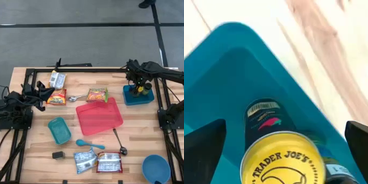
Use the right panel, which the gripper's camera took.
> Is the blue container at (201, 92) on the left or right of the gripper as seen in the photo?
left
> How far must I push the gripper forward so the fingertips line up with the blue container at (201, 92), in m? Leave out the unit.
0.084
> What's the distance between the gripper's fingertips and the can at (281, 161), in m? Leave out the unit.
0.022
